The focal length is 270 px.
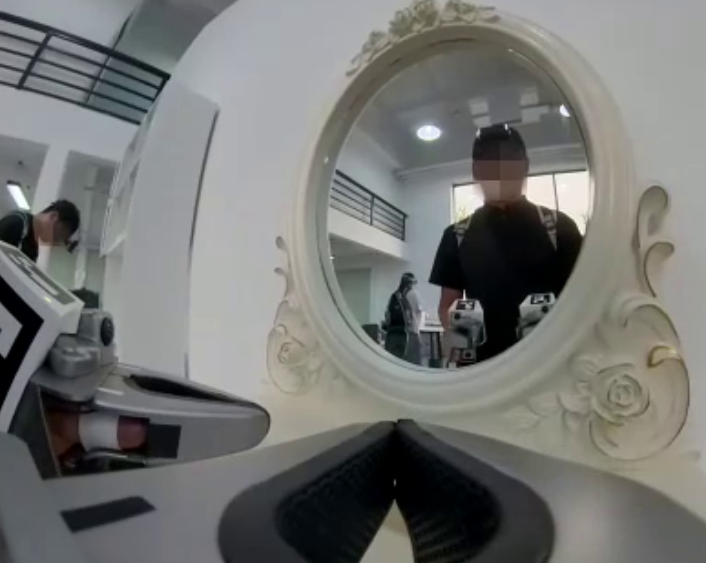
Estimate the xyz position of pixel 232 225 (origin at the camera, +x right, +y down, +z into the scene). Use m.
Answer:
(-0.348, -0.161, 0.771)

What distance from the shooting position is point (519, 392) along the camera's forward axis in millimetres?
258

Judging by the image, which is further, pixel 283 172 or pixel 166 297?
pixel 166 297

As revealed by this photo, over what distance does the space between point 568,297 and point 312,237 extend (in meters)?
0.416

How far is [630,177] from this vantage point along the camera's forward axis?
0.633 feet

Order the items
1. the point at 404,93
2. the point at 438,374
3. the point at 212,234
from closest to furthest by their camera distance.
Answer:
the point at 438,374 < the point at 404,93 < the point at 212,234

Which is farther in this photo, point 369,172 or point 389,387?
point 369,172

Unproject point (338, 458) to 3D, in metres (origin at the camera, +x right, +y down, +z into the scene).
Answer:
(-0.005, 0.051, 0.071)

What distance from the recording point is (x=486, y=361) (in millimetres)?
295

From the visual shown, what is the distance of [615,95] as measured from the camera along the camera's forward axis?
202 millimetres

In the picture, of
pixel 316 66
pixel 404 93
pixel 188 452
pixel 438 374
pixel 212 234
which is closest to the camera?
pixel 188 452

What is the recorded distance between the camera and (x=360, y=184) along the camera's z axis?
489 millimetres

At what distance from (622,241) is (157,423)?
391mm

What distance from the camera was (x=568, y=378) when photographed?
0.231 meters

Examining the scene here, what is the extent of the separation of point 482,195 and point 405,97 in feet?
0.827

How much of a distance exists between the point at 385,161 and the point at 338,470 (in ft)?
1.574

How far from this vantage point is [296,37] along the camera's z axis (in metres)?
0.722

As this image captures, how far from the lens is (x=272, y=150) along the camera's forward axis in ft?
2.218

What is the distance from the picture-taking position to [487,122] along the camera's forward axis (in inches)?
13.71

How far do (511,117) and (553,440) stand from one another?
43.3cm

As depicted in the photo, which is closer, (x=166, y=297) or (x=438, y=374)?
(x=438, y=374)

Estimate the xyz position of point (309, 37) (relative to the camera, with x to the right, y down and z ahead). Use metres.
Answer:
(-0.154, -0.719, 0.668)

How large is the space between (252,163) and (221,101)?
2.132 ft
